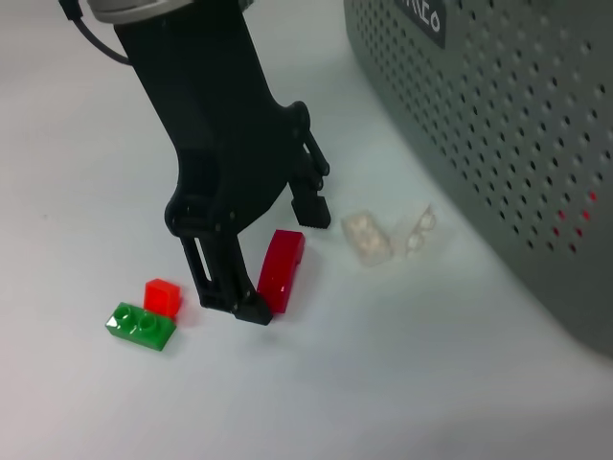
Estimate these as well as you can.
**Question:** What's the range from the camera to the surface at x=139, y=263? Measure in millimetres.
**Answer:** around 334 millimetres

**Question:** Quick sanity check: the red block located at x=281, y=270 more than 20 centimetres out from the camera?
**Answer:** yes

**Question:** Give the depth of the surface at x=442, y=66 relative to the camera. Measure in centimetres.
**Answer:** around 26.9 centimetres

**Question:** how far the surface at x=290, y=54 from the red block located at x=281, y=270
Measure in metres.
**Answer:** around 0.213 metres

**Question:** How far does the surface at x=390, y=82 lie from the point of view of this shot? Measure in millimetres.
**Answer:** around 345 millimetres

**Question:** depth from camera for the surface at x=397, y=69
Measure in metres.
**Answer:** around 0.325 metres

